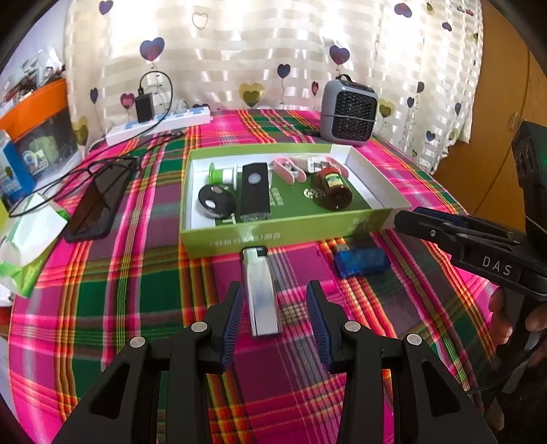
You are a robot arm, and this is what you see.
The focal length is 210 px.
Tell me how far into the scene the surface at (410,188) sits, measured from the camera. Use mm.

302mm

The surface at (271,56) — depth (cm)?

40.1cm

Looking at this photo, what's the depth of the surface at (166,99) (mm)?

415mm

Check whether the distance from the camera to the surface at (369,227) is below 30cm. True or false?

true

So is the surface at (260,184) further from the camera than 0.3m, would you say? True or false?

false

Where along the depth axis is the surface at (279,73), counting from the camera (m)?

0.445m

